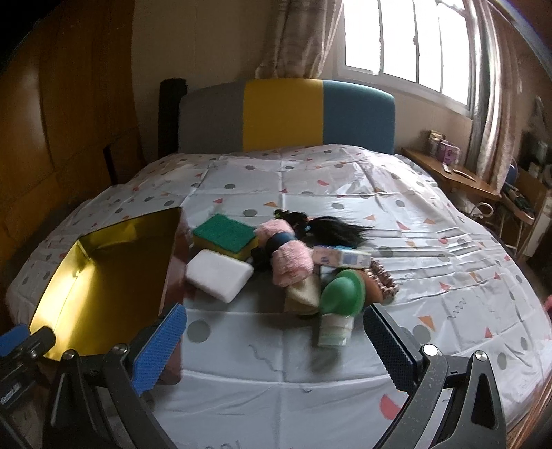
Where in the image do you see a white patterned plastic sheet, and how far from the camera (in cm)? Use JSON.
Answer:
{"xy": [345, 193], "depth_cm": 52.2}

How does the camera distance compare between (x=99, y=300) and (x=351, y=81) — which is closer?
(x=99, y=300)

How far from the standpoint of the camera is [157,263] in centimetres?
31.8

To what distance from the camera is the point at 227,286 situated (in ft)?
0.83

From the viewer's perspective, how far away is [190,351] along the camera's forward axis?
8.13 inches

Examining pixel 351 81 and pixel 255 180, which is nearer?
pixel 255 180

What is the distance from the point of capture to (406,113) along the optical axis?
975mm

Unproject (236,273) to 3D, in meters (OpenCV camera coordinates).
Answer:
(-0.048, 0.041, 0.266)

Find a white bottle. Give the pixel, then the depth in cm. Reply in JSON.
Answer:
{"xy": [342, 297], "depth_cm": 21.5}

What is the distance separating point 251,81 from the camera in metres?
0.83

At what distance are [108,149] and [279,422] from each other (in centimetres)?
147.7

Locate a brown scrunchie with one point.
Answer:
(381,282)

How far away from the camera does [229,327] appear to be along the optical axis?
23.7 cm

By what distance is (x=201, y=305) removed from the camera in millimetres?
260

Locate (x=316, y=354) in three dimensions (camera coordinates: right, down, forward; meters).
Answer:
(0.048, 0.127, 0.211)

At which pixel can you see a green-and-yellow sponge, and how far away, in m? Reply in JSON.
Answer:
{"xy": [224, 233], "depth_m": 0.335}

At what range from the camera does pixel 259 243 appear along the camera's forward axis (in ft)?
1.01

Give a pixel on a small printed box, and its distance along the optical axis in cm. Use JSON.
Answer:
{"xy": [342, 257], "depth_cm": 25.5}

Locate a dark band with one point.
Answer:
[280,239]

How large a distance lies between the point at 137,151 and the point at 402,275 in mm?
1679

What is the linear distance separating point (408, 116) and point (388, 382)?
4.773 ft

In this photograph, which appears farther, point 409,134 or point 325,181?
point 409,134

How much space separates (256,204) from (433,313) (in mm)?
416
